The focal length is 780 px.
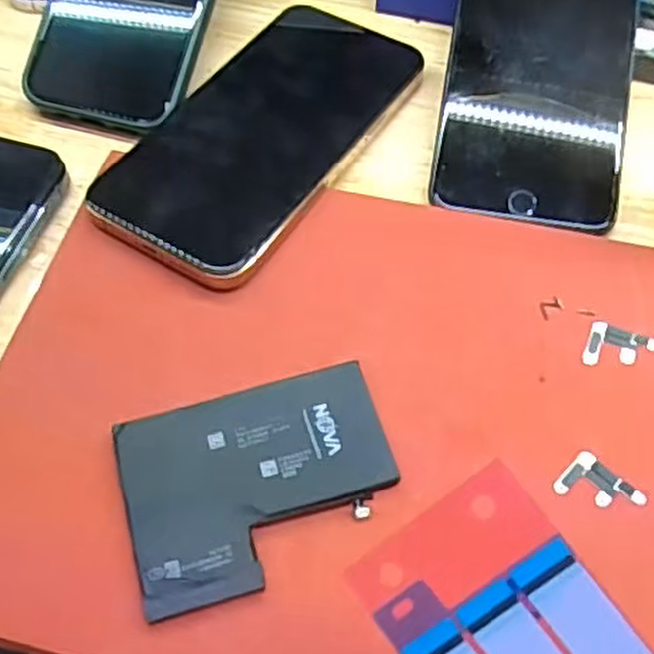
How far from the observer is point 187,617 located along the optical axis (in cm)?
23.7

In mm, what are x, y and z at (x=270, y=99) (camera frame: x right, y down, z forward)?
(-24, -99, 338)

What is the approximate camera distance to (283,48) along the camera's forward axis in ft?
1.181

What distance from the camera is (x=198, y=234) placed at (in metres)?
0.294

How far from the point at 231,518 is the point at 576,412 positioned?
125 millimetres

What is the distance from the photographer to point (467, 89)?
32.8cm

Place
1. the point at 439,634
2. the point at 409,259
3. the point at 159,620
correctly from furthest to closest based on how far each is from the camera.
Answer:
the point at 409,259 > the point at 159,620 > the point at 439,634

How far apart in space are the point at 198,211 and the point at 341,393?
0.091m

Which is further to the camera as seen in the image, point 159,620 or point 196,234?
point 196,234

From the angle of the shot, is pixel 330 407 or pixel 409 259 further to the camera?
pixel 409 259

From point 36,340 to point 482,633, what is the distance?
0.192 m

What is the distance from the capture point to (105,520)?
0.824 ft

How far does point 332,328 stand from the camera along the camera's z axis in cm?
28.7

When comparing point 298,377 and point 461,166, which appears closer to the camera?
point 298,377

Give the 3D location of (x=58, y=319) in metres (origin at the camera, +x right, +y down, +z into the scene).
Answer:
(-0.099, -0.003, 0.286)

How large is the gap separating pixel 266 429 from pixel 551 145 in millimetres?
167

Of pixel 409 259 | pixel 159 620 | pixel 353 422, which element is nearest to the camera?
pixel 159 620

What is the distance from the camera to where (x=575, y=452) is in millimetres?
267

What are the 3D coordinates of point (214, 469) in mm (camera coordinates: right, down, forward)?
(-37, 47, 256)

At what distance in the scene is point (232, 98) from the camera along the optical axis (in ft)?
1.102

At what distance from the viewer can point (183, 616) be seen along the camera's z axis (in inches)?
9.31

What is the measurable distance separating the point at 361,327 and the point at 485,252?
0.061 metres

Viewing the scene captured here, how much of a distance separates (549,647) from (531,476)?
0.351 ft
